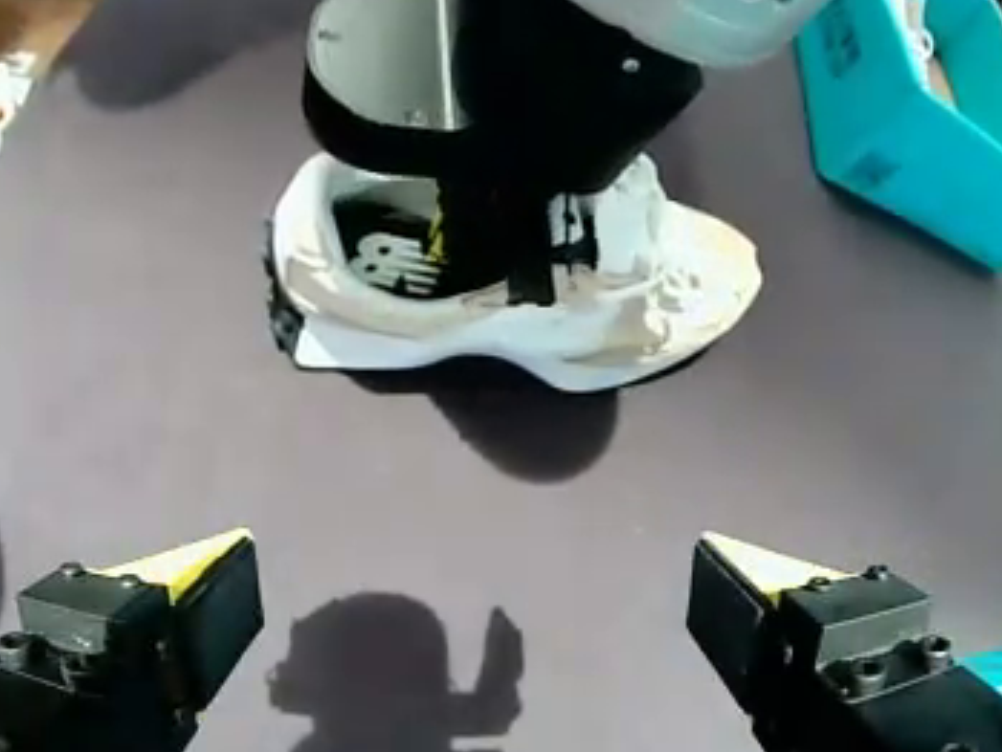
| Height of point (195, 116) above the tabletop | 0 millimeters. |
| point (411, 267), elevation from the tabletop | 52 millimeters. |
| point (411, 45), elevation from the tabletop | 193 millimeters. |
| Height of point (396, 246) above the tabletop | 53 millimeters. |
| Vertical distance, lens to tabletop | 333 millimeters. |
